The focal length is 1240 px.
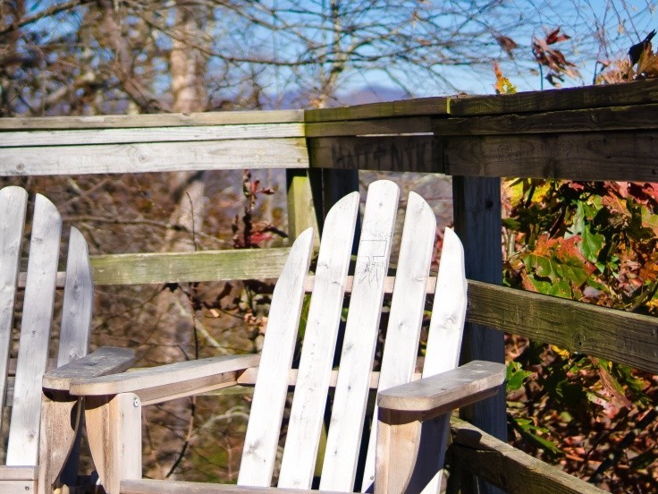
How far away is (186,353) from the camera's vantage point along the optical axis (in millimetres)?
5916

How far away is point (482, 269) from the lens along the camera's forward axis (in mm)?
2848

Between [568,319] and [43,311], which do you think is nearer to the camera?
[568,319]

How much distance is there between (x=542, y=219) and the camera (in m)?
3.24

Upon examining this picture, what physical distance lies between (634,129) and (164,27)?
13.7ft

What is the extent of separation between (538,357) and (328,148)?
82cm

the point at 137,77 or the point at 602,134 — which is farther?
the point at 137,77

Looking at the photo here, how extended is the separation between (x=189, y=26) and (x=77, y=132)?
2829 mm

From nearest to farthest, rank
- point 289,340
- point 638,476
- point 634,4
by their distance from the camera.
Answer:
1. point 289,340
2. point 638,476
3. point 634,4

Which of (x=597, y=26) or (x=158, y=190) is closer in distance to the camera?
(x=597, y=26)

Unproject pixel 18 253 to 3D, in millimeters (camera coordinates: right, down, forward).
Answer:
(-737, 17, 2900)

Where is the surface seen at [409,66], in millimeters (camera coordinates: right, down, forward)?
(405, -912, 6304)

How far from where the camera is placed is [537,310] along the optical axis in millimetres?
2500

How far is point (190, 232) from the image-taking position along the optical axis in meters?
5.33

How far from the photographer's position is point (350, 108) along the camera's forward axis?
334 cm

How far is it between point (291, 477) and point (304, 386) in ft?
0.63

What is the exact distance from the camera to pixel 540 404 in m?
3.67

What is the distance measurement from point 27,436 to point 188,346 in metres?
3.08

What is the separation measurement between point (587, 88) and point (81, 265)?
1248 millimetres

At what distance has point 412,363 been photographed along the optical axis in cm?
259

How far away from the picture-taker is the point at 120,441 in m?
2.36

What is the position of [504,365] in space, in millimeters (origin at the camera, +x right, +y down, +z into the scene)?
(337, 228, 2470)

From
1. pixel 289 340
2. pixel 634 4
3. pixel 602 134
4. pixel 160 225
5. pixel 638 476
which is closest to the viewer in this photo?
pixel 602 134
